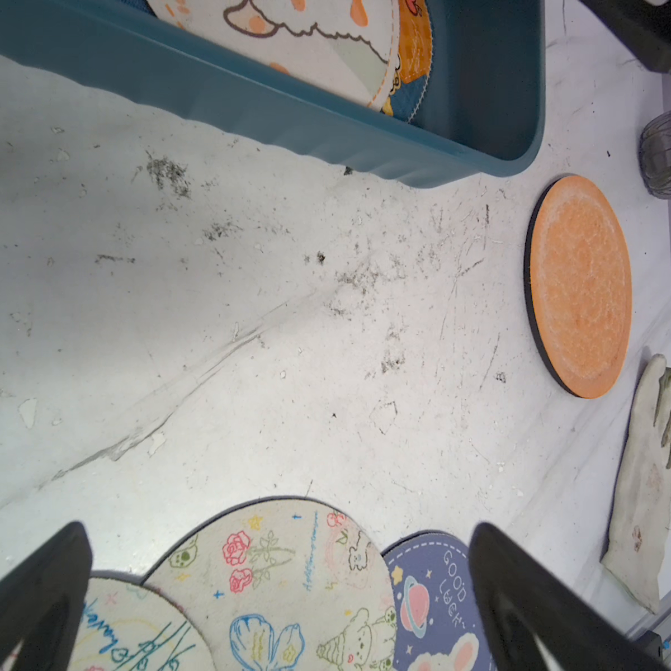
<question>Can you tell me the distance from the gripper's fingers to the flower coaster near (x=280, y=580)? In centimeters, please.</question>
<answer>14.2 cm.</answer>
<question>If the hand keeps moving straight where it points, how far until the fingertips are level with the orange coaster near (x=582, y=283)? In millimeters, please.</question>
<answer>307 mm.</answer>
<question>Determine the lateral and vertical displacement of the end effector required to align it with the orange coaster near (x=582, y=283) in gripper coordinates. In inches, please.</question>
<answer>12.1 in to the right / 1.9 in down.</answer>
